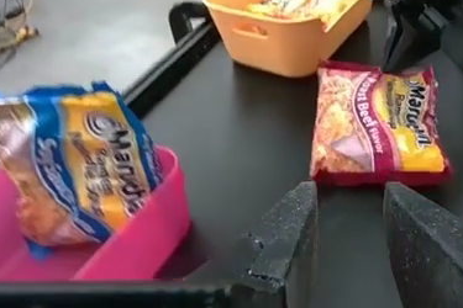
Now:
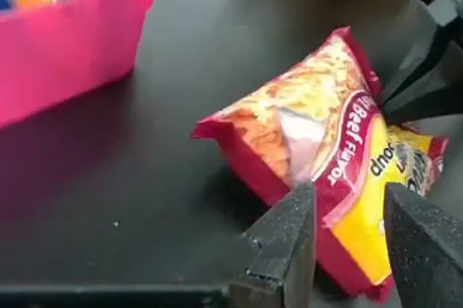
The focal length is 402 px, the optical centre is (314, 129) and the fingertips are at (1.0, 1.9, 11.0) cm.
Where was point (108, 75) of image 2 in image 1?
[178, 236]
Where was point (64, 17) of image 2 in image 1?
[141, 220]
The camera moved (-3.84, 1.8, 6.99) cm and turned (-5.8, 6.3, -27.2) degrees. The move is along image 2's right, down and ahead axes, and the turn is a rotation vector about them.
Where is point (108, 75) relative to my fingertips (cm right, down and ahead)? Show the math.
Match in image 1: (178, 236)
Lens distortion: small
Corrected for the turn = (178, 236) rotated by (5.8, -6.3, 27.2) degrees = (104, 113)
Disparity in y = 113 - 75 = 38 px
Pixels from centre = 113 - 129 = -16 px
Depth = (focal length * move down - pixels from centre * move ahead) / disparity = (402 * 1.8 - (-16) * 6.99) / 38 = (723.6 - (-111.84)) / 38 = 835.44 / 38 = 22.0 cm
Right of the camera = (x - centre x) * depth / focal length = (108 - 314) * 22.0 / 402 = -11.3 cm
Down from the camera = (y - centre y) * depth / focal length = (75 - 129) * 22.0 / 402 = -3.0 cm
From the fingertips = (right, down, depth) - fingertips = (-11.3, -3.0, 22.0) - (1.0, 1.9, 11.0) = (-12.3, -4.9, 11.0) cm
Is that point where the fingertips would close? no
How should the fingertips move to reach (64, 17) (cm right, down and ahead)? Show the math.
Match in image 1: (141, 220)
Lens distortion: small
Corrected for the turn = (141, 220) rotated by (5.8, -6.3, 27.2) degrees = (74, 80)
Disparity in y = 80 - 17 = 63 px
Pixels from centre = 80 - 129 = -49 px
Depth = (focal length * move down - pixels from centre * move ahead) / disparity = (402 * 1.8 - (-49) * 6.99) / 63 = (723.6 - (-342.51)) / 63 = 1066.11 / 63 = 16.9 cm
Right of the camera = (x - centre x) * depth / focal length = (64 - 314) * 16.9 / 402 = -10.5 cm
Down from the camera = (y - centre y) * depth / focal length = (17 - 129) * 16.9 / 402 = -4.7 cm
From the fingertips = (right, down, depth) - fingertips = (-10.5, -4.7, 16.9) - (1.0, 1.9, 11.0) = (-11.5, -6.6, 5.9) cm
Is that point where the fingertips would close? no
